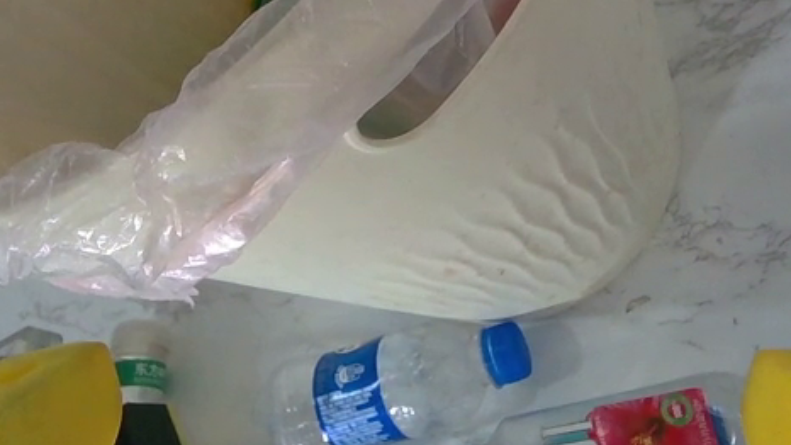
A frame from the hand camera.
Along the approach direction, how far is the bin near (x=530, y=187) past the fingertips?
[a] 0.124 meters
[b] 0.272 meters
[a] 0.124 meters
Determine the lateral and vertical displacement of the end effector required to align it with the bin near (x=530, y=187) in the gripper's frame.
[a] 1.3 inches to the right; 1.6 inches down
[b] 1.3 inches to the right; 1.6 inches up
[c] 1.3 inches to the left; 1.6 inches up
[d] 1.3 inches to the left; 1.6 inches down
[a] 1.3 inches to the right; 1.6 inches down
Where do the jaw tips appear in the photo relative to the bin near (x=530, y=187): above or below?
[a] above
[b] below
[b] below
